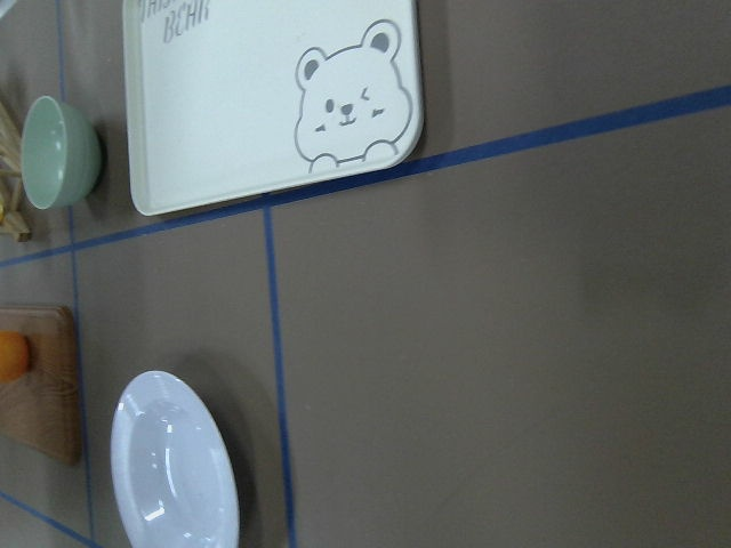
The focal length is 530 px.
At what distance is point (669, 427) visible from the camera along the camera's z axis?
272 mm

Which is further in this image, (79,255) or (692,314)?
(79,255)

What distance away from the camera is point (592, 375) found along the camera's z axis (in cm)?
29.6

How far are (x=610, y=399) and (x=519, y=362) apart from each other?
54 millimetres

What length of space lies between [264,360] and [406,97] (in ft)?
0.835

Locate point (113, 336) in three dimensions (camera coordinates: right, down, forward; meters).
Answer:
(-0.310, 0.079, 0.647)

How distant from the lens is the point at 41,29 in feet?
2.507

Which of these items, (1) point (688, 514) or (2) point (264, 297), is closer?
(1) point (688, 514)

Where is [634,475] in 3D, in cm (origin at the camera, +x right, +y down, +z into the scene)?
(14.5, 11.0, 28.3)

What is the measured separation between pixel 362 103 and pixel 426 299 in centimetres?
15.5

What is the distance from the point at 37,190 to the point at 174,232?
0.809 ft

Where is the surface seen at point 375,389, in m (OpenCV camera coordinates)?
(0.007, 0.088, 0.392)

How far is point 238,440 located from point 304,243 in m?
0.203

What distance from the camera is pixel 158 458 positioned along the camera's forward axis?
1.837 feet

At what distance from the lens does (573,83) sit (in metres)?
0.300

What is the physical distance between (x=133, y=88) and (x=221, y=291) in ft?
0.879

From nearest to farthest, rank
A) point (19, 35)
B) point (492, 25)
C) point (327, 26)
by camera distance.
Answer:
point (492, 25) < point (327, 26) < point (19, 35)

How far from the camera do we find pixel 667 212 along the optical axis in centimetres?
27.2

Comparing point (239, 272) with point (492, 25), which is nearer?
point (492, 25)

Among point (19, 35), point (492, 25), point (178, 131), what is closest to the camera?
point (492, 25)

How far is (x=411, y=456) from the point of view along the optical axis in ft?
1.223

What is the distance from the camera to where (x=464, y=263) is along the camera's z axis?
13.57 inches

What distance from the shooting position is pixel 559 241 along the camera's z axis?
12.06 inches
